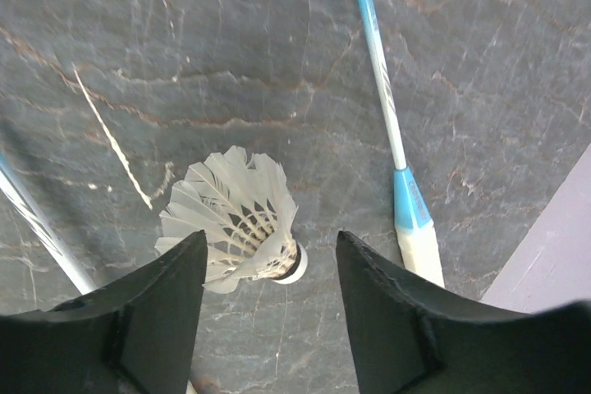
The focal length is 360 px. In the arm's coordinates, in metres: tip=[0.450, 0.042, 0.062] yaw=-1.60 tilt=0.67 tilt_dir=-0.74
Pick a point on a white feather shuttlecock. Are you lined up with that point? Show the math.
White feather shuttlecock: at (232, 201)
Where the gripper would land if lowered vertically: (262, 228)
Error right in the image ≈ -0.011 m
Error up in the image ≈ 0.014 m
Image right, in the arm's axes = (cos(yaw), sin(yaw)) = (cos(-1.60), sin(-1.60)) = (-0.029, -1.000)
Image up, in the arm's axes = (-sin(yaw), cos(yaw)) = (1.000, -0.029)
Move = error right · image right + error up · image up = -0.011 · (-0.029, -1.000) + 0.014 · (1.000, -0.029) = (0.014, 0.011) m
New position = tip + move = (0.450, 0.042) + (0.014, 0.011) = (0.464, 0.053) m
Distance to move = √(0.014² + 0.011²) = 0.018 m
Lined up (within 0.02 m)? 0.018 < 0.02, so yes
